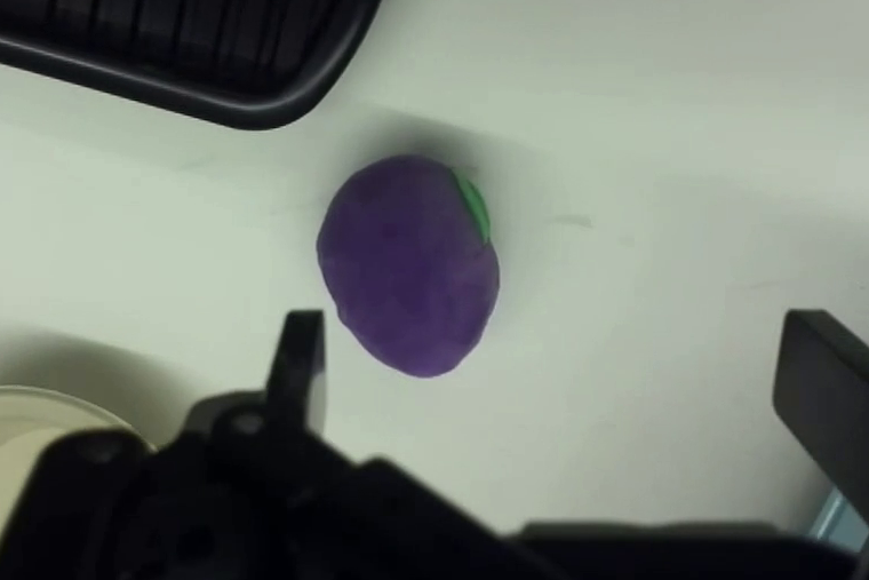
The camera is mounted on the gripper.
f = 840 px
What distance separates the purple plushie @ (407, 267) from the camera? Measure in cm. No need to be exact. 30 cm
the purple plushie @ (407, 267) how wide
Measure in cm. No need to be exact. 6 cm
